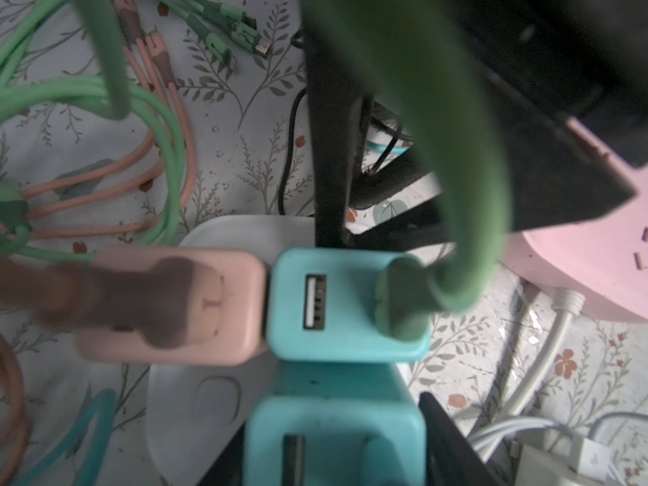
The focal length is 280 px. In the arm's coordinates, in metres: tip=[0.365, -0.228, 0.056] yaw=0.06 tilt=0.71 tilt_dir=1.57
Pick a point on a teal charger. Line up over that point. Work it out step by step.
Teal charger: at (335, 434)
Spot straight below the gripper: (343, 411)
Offset right in the image: about -0.004 m
Offset up in the image: about 0.005 m, ignoring height (the point only appears below the landing spot because of the viewpoint)
Image right, in the arm's axes = (cos(yaw), sin(yaw)) = (cos(0.06), sin(0.06)) = (0.998, 0.060)
Image up, in the arm's axes = (-sin(yaw), cos(yaw)) = (-0.060, 0.998)
Move = offset right * image right + offset up * image up = -0.004 * (0.998, 0.060) + 0.005 * (-0.060, 0.998) = (-0.004, 0.005) m
Target = tip + move = (0.365, -0.228) + (-0.004, 0.005) = (0.361, -0.223) m
Distance to move = sqrt((-0.004)^2 + 0.005^2) = 0.006 m
Lined up to begin with (within 0.02 m)? 0.006 < 0.02, so yes
